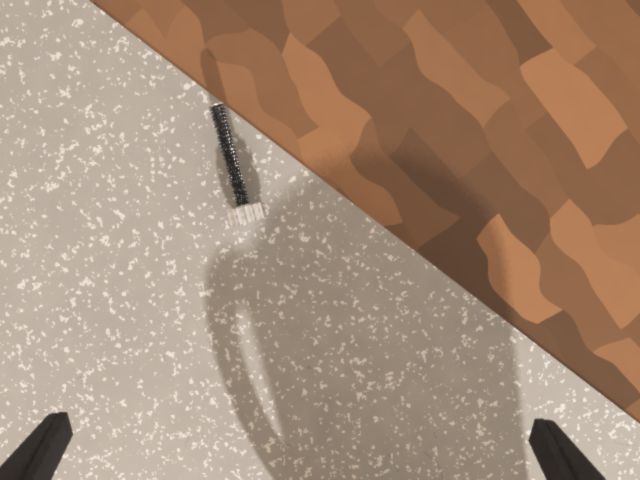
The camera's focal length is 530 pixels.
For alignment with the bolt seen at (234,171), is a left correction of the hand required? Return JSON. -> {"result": true}
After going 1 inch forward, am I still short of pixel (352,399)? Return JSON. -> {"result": true}
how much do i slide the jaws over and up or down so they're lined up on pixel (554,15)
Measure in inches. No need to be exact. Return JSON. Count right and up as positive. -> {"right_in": 4, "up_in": 3}
